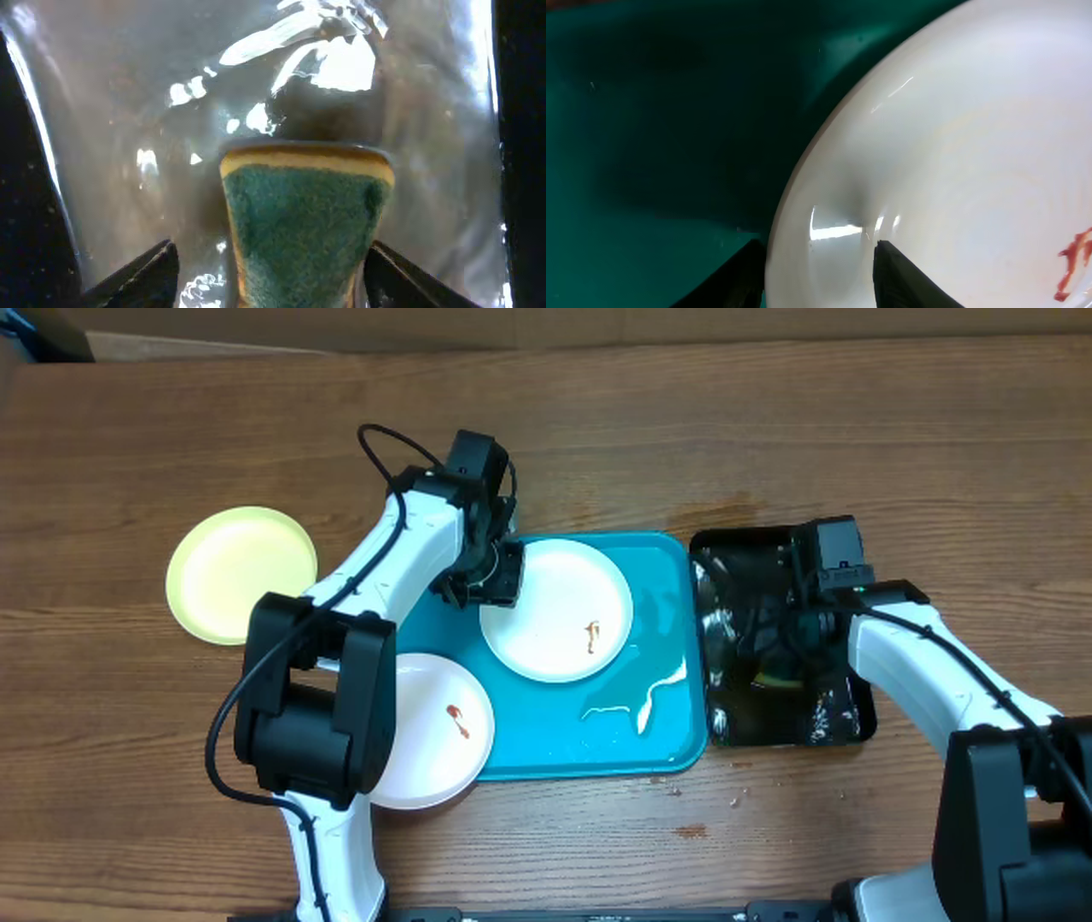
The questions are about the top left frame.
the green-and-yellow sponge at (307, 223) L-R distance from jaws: 1.2 cm right
